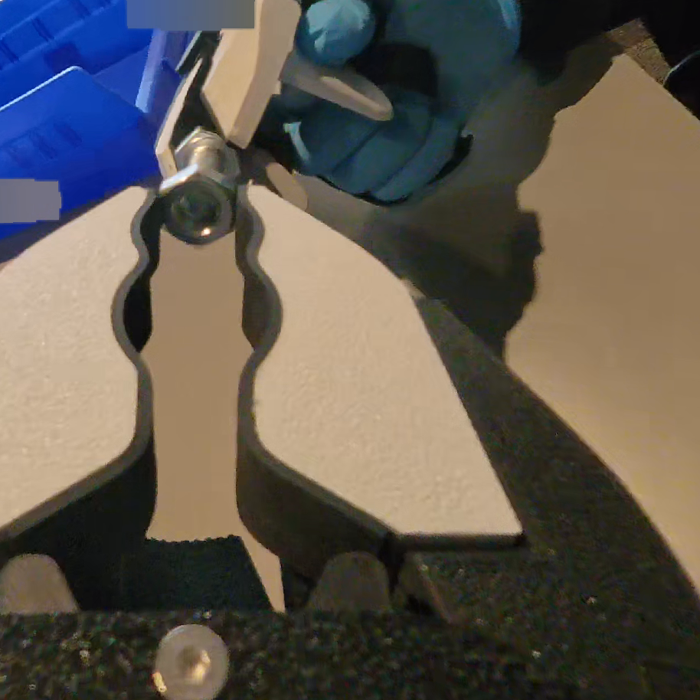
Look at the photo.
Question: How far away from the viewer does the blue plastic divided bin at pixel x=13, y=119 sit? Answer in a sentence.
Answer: The estimated depth of the blue plastic divided bin at pixel x=13, y=119 from the camera is 332mm.

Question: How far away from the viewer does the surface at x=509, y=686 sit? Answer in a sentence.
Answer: The estimated depth of the surface at x=509, y=686 from the camera is 57mm.

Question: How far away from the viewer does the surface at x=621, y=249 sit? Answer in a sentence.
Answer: The estimated depth of the surface at x=621, y=249 from the camera is 259mm.

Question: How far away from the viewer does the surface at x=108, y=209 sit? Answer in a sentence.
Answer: The estimated depth of the surface at x=108, y=209 from the camera is 105mm.

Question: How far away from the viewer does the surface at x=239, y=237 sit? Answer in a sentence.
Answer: The estimated depth of the surface at x=239, y=237 from the camera is 114mm.

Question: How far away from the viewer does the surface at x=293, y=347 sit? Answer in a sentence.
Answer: The estimated depth of the surface at x=293, y=347 from the camera is 86mm.

